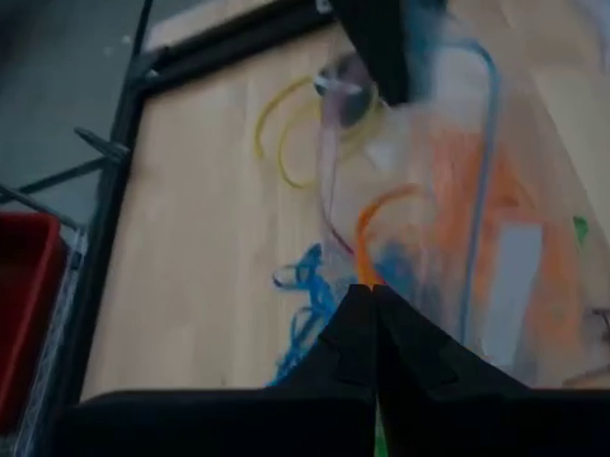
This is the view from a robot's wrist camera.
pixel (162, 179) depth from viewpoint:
512 millimetres
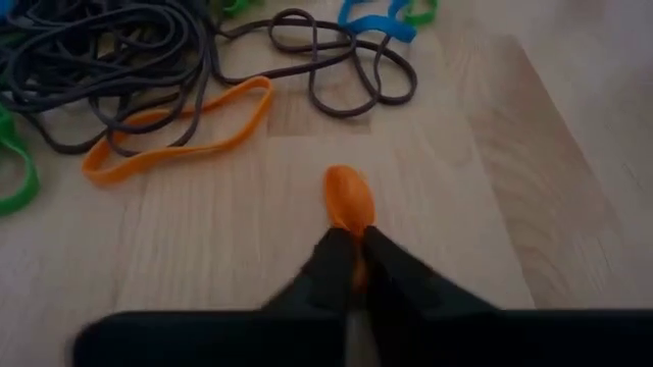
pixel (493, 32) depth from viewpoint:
167 millimetres
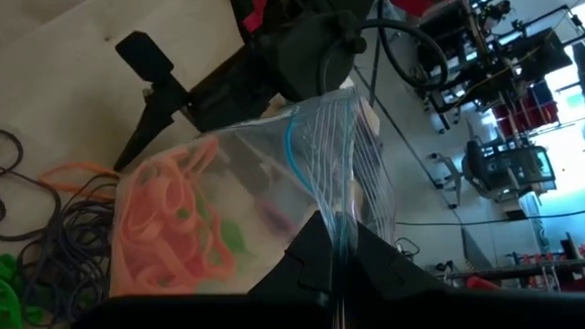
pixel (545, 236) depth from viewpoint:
3686 millimetres
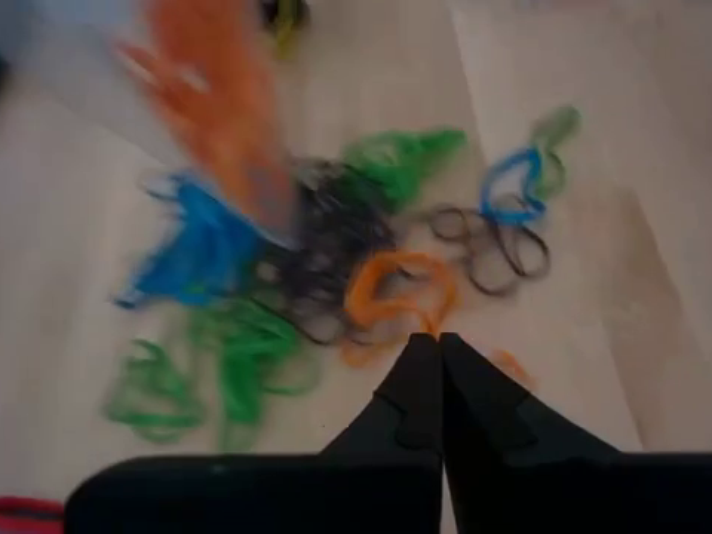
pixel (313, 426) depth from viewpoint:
273 millimetres
